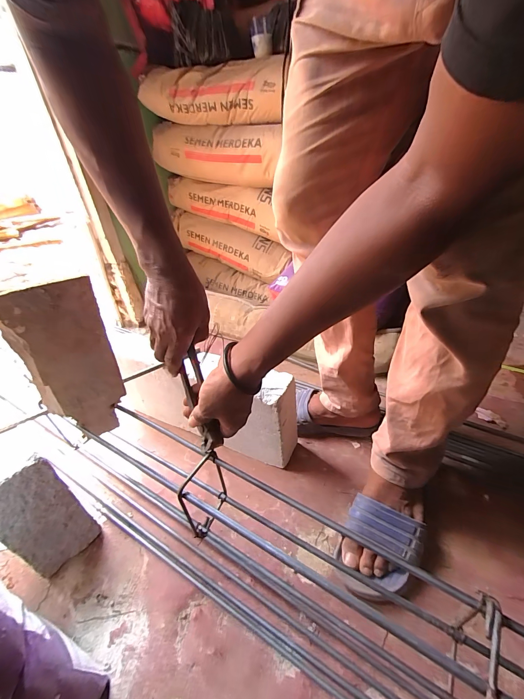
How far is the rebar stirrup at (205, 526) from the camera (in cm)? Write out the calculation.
Endpoints: (212, 450), (201, 539)
Actual span ~ 11.9 cm
Span in the image = sqrt((212 - 201)**2 + (539 - 450)**2) = 90 px
Focal length ~ 300 px
Distance = focal length * actual span / span in the image = 300 * 11.9 / 90 = 39.7 cm
